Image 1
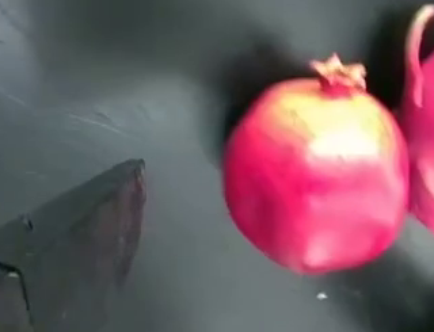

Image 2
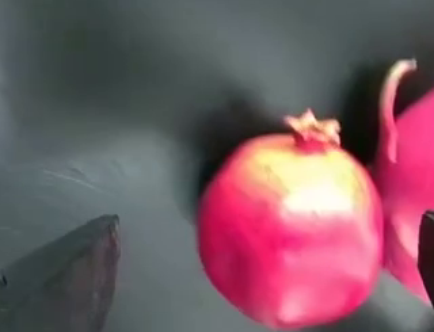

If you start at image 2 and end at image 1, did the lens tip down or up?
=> down
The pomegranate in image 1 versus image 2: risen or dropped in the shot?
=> risen
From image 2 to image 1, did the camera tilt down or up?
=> down
